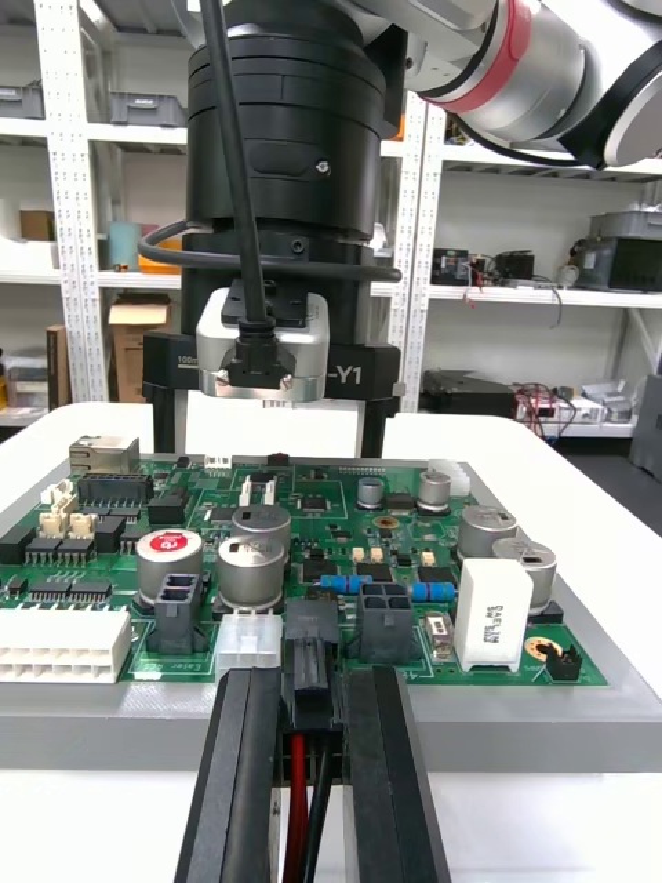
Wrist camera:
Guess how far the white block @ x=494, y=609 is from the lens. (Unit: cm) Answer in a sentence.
The camera is separated from the white block @ x=494, y=609 by 13.9 cm.
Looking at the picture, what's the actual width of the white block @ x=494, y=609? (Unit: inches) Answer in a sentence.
The physical width of the white block @ x=494, y=609 comes out to 0.7 in.
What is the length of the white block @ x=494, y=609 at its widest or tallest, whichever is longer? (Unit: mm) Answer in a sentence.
In real life, the white block @ x=494, y=609 is about 28 mm long.
